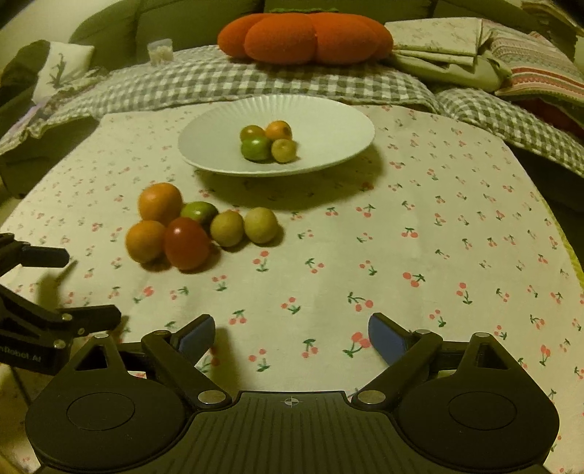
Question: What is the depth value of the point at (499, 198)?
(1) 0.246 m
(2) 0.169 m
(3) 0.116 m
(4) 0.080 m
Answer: (1) 0.246 m

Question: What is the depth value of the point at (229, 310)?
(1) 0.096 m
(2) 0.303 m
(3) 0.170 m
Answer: (3) 0.170 m

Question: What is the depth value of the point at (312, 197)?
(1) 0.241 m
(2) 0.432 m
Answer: (1) 0.241 m

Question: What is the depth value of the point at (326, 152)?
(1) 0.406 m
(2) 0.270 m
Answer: (2) 0.270 m

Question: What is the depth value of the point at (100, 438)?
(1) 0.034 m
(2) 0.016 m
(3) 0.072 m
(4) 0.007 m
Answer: (1) 0.034 m

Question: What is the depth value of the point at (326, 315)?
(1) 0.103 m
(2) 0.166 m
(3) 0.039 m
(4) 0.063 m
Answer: (2) 0.166 m

